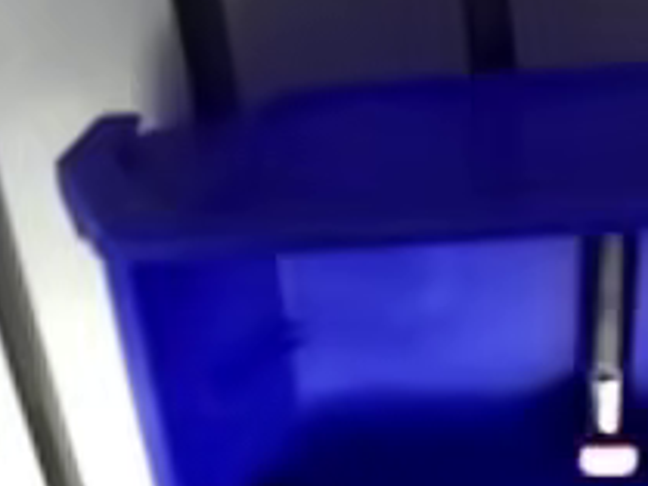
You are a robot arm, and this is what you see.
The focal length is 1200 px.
Prompt: Which is the far one, the spot at pixel <451, 193> or the bolt at <603, 354>?
A. the spot at pixel <451, 193>
B. the bolt at <603, 354>
Response: B

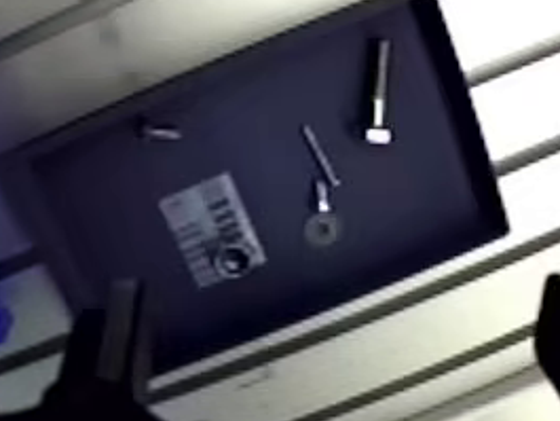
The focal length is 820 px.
Prompt: Which is the far one, the spot at pixel <108, 362> or the spot at pixel <497, 81>?
A. the spot at pixel <108, 362>
B. the spot at pixel <497, 81>
Response: B

